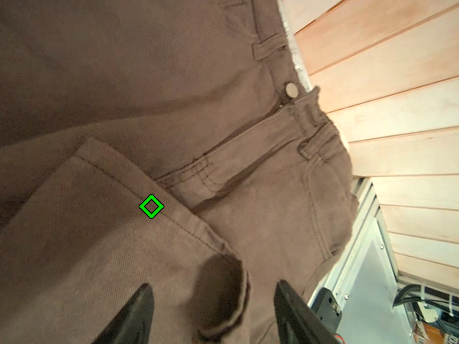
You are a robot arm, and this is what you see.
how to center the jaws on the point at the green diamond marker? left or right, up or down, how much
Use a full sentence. The sideways and vertical offset from the gripper's axis to the point at the green diamond marker is 4.2 cm to the left and 1.1 cm up.
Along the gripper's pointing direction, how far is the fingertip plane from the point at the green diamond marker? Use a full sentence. The axial distance from the jaws to the point at the green diamond marker is 5.4 cm.
